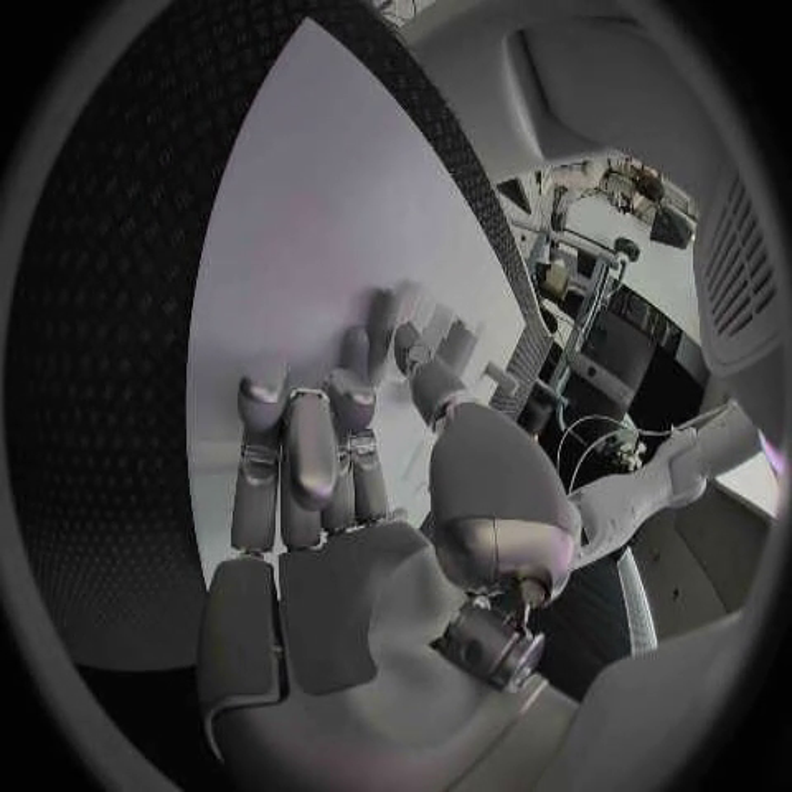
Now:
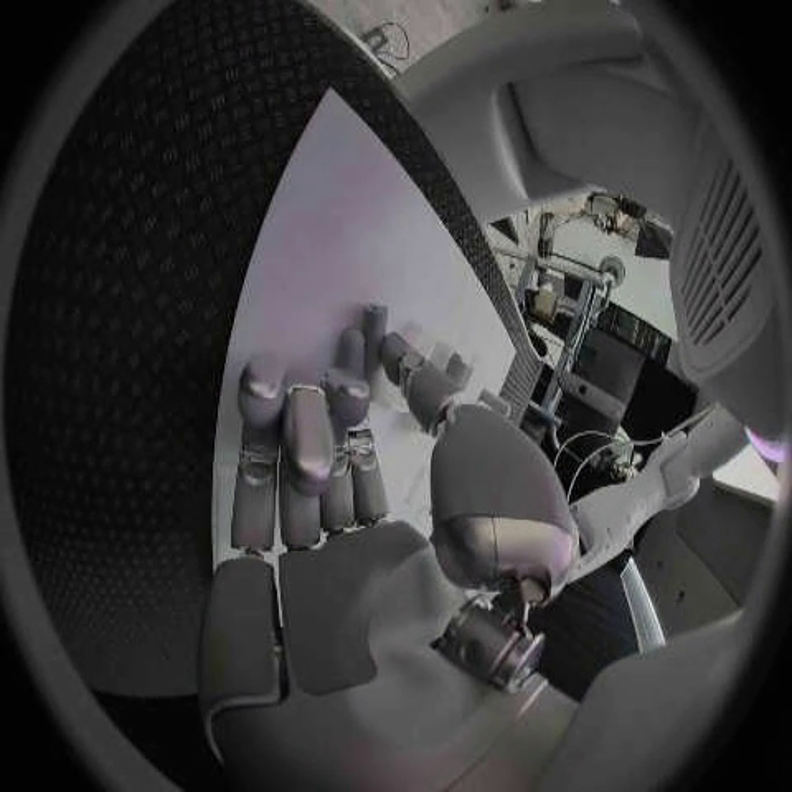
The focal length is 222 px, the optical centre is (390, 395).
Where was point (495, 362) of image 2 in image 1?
[504, 335]
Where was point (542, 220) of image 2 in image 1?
[555, 193]
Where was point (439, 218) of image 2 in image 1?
[444, 169]
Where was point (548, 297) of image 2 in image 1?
[560, 273]
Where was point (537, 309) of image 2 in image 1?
[547, 284]
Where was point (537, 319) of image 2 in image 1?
[547, 294]
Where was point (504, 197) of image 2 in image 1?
[517, 157]
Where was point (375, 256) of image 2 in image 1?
[366, 207]
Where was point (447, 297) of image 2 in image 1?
[453, 259]
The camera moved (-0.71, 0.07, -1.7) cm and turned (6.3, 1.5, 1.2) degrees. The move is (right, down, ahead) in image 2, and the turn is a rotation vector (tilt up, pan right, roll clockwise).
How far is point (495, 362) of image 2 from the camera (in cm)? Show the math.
Match in image 1: (504, 335)
Lens distortion: too large to triangulate
Depth ≈ 29.3 cm
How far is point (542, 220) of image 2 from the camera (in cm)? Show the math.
Match in image 1: (555, 193)
Lens distortion: too large to triangulate
Depth ≈ 174.5 cm
